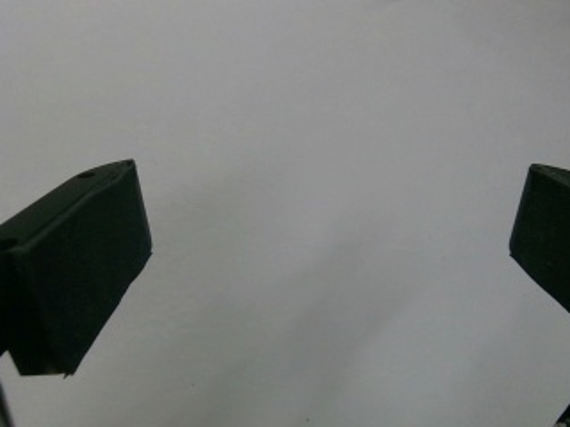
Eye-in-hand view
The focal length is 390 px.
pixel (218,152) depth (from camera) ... 0.215 m.
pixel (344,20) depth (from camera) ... 0.293 m.
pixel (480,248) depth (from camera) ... 0.188 m.
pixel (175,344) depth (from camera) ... 0.157 m.
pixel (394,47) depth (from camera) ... 0.277 m.
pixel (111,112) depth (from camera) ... 0.228 m.
